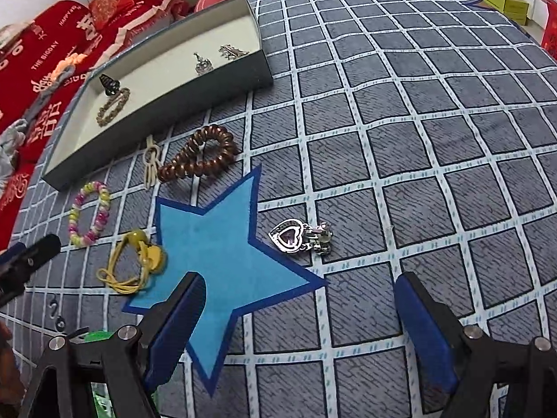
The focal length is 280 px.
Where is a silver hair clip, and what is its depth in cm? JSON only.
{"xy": [292, 236], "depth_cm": 14.6}
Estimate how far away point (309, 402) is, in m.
0.106
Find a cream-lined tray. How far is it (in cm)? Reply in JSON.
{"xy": [158, 70], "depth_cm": 29.8}
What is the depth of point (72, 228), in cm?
19.6
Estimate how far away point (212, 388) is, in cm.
11.8
